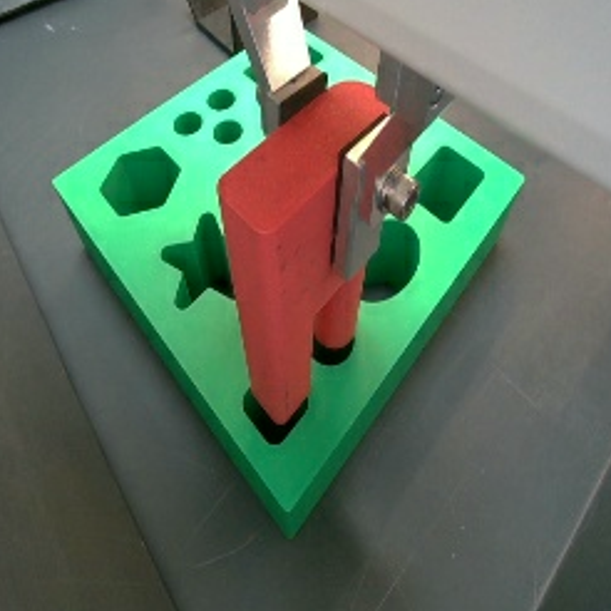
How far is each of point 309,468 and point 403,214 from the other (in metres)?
0.102

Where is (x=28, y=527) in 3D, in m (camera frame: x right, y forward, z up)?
(-0.122, 0.168, -0.074)

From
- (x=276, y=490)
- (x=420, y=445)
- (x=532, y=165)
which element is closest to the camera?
(x=276, y=490)

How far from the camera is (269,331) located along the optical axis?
139 millimetres

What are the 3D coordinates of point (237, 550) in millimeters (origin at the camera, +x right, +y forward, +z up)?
(-37, 207, -98)

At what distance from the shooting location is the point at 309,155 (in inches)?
4.80

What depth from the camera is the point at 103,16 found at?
1.483 ft

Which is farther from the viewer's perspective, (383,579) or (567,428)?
(567,428)

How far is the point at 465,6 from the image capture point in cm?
6.3

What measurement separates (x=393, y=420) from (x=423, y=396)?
0.079ft

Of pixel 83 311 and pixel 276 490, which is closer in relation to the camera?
pixel 276 490

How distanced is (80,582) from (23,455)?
0.189 ft

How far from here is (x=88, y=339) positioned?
26.1cm

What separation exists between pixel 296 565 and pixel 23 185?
1.054 feet

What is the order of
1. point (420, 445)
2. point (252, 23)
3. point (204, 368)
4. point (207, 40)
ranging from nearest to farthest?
point (252, 23)
point (204, 368)
point (420, 445)
point (207, 40)

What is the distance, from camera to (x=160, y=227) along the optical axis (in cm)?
23.9

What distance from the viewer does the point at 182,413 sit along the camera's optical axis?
0.240 metres

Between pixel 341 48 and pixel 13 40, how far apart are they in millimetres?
366

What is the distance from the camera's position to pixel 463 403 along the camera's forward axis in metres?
0.246

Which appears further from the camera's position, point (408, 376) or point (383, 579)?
point (408, 376)

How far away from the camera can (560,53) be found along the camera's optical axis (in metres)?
0.058

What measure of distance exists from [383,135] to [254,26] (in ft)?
0.155

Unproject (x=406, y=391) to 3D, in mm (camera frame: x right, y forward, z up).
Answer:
(64, 249, -41)
